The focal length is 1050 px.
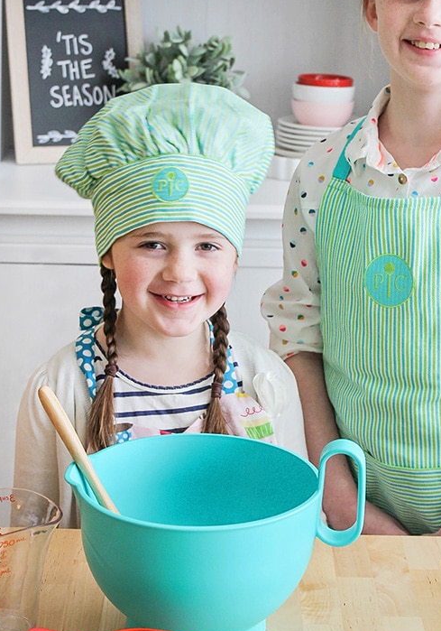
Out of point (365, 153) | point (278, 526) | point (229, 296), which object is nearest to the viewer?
point (278, 526)

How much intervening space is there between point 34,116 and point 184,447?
149 centimetres

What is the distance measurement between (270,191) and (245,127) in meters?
1.02

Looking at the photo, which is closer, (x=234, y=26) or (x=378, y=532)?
(x=378, y=532)

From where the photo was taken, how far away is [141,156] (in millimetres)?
1156

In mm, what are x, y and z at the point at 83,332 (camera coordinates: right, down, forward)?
(-171, 21, 1316)

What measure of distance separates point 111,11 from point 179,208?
132cm

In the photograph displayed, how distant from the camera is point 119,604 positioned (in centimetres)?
86

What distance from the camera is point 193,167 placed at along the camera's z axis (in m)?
1.15

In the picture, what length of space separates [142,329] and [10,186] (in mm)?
973

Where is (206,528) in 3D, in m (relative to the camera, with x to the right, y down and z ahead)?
(-0.01, 0.16, 0.79)

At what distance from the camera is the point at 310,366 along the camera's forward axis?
1512 mm

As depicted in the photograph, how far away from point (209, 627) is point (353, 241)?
0.67 metres

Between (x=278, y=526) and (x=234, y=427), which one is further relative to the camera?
(x=234, y=427)

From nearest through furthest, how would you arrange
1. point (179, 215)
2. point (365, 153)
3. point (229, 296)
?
point (179, 215)
point (365, 153)
point (229, 296)

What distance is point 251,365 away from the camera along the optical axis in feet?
4.31

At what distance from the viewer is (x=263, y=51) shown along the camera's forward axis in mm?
2416

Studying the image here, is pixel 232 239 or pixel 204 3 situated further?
pixel 204 3

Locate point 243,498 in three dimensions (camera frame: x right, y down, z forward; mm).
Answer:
(22, 172, 988)

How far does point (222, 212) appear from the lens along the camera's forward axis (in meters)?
1.17

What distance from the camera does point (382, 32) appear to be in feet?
4.35

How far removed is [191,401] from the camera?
1.27m

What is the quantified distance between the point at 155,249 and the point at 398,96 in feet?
1.37
